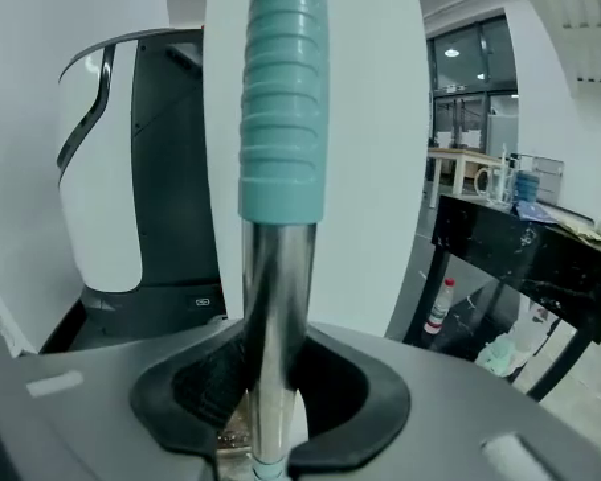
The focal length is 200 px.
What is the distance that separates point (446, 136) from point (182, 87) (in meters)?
6.636

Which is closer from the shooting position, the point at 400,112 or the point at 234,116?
the point at 400,112

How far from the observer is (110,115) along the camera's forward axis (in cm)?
32.7

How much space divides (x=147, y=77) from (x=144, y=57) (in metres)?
0.063

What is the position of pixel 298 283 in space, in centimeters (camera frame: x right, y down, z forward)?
(-0.1, 1.7, 7.7)

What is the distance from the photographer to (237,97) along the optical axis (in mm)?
251

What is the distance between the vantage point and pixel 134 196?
1.401ft

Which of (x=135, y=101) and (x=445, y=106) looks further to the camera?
(x=445, y=106)

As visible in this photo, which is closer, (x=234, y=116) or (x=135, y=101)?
(x=234, y=116)

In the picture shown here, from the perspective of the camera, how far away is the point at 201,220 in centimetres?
51.9

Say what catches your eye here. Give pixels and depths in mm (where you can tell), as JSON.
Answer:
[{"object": "pole", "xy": [276, 288], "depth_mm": 76}, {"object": "ribbed teal grip", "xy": [282, 90]}]

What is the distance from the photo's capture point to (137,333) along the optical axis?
56.2 cm

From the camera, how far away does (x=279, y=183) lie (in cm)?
7.2

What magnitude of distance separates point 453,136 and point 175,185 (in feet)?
21.693

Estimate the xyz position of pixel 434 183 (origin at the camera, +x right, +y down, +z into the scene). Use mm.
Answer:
(1822, -731, 2392)

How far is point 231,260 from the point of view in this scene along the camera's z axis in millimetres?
359

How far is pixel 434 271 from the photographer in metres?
0.583

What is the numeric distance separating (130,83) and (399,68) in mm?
617
